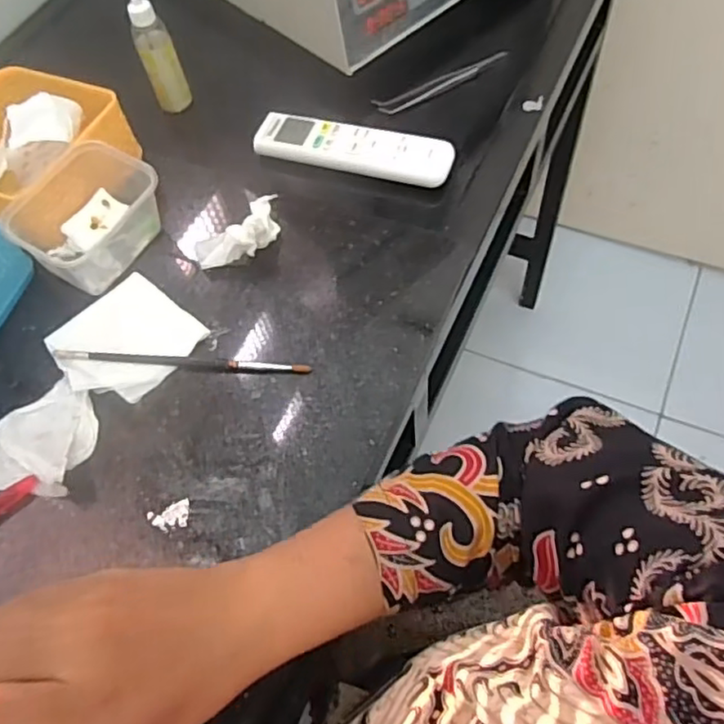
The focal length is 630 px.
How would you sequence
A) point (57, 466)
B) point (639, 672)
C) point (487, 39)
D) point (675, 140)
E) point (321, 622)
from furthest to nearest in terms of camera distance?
1. point (675, 140)
2. point (487, 39)
3. point (57, 466)
4. point (321, 622)
5. point (639, 672)

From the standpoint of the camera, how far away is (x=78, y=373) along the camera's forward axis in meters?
0.459

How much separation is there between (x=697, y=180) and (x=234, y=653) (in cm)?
135.6

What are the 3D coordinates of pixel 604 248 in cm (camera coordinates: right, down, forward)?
(54.2, -25.5, 141.9)

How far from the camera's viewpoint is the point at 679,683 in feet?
0.620

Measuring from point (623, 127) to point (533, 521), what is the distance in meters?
1.234

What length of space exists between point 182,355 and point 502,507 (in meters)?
0.256

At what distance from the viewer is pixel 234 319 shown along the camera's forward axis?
48.0cm

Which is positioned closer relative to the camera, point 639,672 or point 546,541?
point 639,672

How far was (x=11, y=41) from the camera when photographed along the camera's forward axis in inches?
27.98

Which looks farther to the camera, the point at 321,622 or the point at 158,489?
the point at 158,489

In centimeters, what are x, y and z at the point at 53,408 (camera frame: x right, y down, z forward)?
(-21.9, 3.3, 45.0)

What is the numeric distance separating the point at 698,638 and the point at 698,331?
4.140ft

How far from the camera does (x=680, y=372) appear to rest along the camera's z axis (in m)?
1.282

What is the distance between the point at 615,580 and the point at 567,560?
0.130ft

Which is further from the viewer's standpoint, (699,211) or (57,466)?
(699,211)

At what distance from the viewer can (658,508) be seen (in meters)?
0.263

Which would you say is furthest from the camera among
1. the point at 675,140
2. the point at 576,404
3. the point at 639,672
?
the point at 675,140

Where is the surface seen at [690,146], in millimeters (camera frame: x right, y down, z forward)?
(657, -431, 1271)

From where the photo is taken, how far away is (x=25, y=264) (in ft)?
1.655

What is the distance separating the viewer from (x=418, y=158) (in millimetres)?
547

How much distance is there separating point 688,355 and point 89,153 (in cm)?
118.7

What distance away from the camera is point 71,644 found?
0.243 meters
